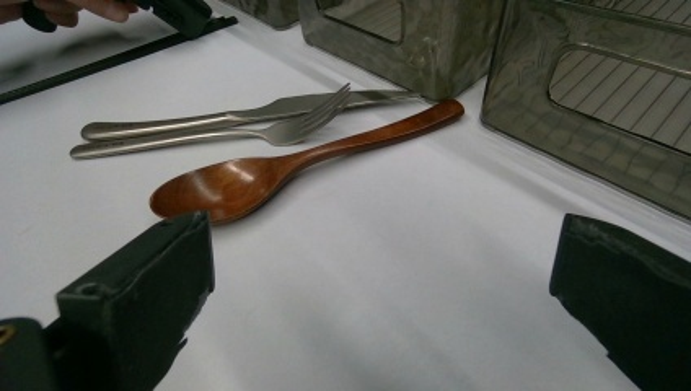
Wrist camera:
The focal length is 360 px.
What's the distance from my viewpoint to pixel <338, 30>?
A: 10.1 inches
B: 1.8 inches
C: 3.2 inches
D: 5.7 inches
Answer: A
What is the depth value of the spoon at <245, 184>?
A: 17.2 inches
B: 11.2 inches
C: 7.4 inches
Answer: C
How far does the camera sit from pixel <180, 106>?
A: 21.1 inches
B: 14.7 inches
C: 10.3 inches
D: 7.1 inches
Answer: C
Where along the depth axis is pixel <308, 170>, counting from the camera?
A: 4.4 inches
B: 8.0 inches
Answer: B
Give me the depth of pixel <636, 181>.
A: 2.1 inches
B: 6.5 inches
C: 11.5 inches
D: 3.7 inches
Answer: B
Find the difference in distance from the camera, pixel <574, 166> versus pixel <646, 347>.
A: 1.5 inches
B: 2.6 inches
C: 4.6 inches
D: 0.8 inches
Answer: C
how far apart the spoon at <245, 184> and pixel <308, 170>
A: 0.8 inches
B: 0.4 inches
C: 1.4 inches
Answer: C
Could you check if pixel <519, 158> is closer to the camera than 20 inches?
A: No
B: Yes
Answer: B
